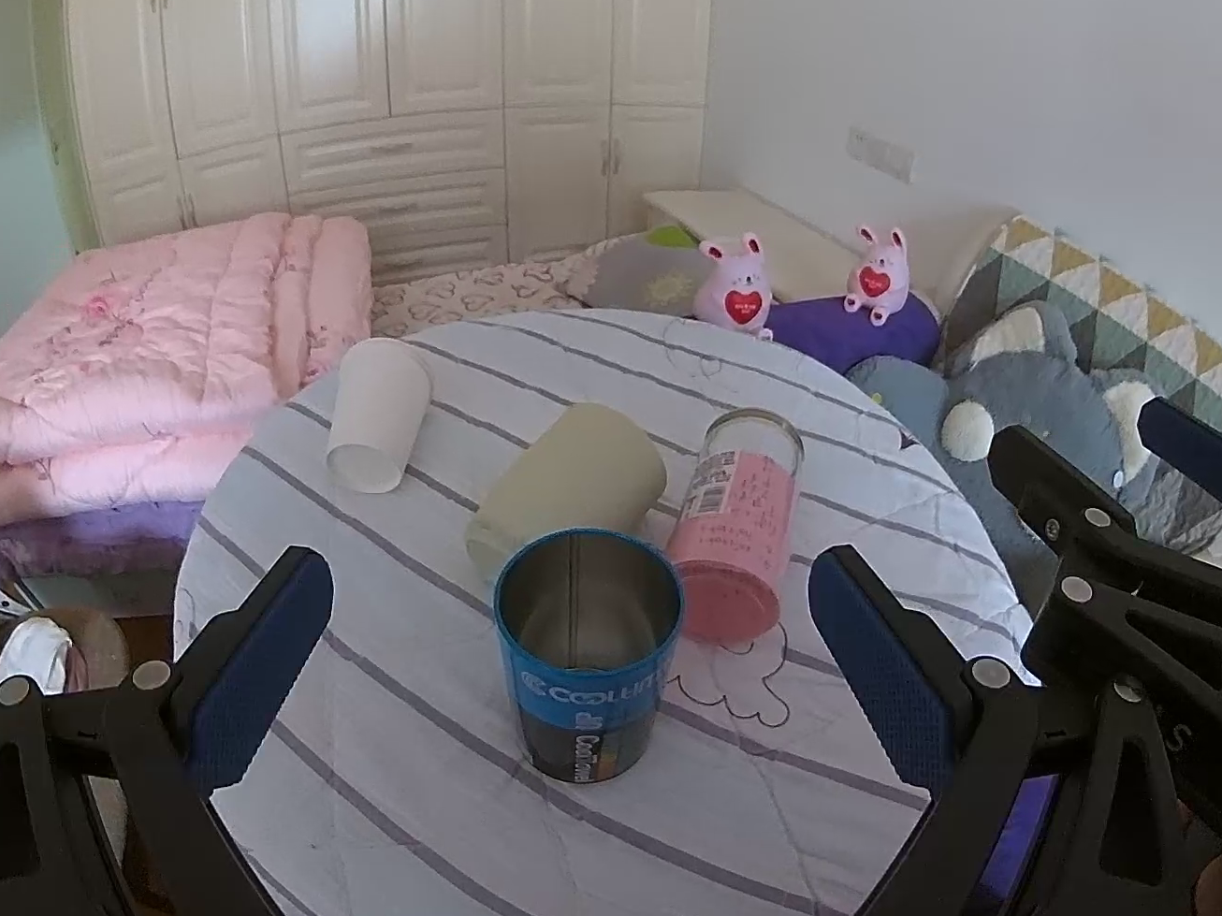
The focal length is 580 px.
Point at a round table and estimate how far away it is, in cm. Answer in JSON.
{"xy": [487, 846], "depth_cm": 18.7}
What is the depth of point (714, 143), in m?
2.033
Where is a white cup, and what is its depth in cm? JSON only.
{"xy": [379, 414], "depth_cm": 36.2}
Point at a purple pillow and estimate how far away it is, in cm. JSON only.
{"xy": [851, 329], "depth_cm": 87.5}
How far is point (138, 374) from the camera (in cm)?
74.4
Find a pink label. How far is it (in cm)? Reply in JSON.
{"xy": [739, 528], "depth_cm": 26.6}
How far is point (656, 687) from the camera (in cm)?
18.1
